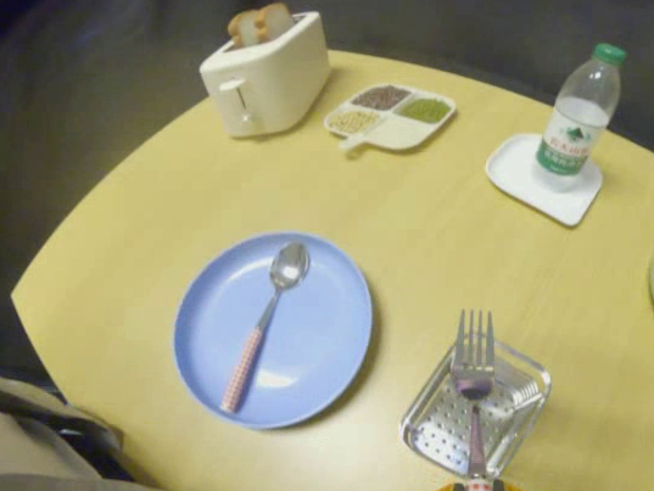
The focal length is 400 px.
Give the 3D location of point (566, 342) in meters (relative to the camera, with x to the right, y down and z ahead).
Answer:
(0.224, 0.102, 0.315)

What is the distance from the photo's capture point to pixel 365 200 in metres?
0.474

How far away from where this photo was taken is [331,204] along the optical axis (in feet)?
1.587

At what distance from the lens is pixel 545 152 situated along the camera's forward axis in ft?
1.298

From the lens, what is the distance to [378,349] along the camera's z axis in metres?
0.362

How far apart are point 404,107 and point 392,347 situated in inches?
15.65

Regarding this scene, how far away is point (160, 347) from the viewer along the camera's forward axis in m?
0.434

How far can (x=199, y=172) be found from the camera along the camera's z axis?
59.5 centimetres

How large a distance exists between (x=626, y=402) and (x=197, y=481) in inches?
17.45

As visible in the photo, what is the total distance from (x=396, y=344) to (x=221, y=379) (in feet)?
0.599

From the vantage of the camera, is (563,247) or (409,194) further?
(409,194)

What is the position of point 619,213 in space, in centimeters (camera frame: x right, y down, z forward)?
(34.2, -6.3, 39.1)

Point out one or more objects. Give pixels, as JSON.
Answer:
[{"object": "fork", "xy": [474, 364]}, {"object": "cutlery holder", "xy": [509, 414]}]

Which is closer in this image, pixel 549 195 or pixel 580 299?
pixel 580 299

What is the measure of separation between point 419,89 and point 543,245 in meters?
0.358

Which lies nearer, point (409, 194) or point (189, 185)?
point (409, 194)

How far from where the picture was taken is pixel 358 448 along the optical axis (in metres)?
0.311

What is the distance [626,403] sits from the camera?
0.855 feet
